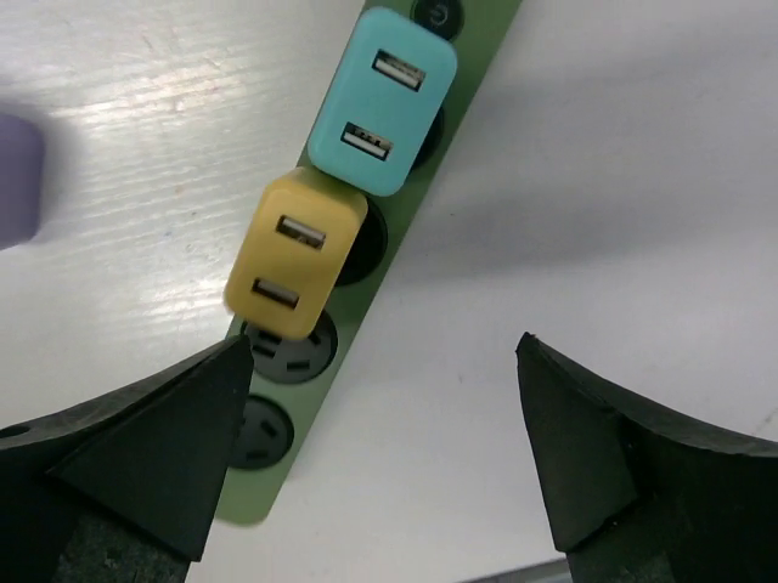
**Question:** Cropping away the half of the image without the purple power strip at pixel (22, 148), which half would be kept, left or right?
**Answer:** Left.

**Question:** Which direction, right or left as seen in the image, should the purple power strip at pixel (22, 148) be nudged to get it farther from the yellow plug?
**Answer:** Left.

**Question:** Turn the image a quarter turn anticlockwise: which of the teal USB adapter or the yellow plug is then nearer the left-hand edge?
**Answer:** The teal USB adapter.

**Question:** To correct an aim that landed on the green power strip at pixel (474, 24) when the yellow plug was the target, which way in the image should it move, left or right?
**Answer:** Left.

